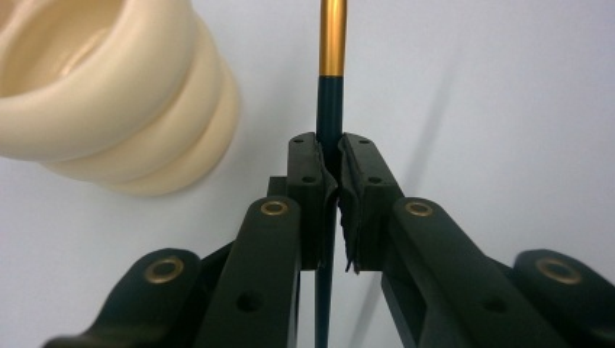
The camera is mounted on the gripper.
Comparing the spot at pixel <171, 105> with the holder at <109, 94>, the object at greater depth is the spot at pixel <171, 105>.
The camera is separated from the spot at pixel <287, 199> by 0.079 m.
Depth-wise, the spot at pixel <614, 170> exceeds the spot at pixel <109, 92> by 0.068 m.
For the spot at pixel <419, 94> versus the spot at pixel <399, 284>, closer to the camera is the spot at pixel <399, 284>.
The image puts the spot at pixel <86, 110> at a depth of 0.103 m.
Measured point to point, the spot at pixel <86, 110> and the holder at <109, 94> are 0.009 m apart.
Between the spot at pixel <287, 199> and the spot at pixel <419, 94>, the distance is 0.147 m.
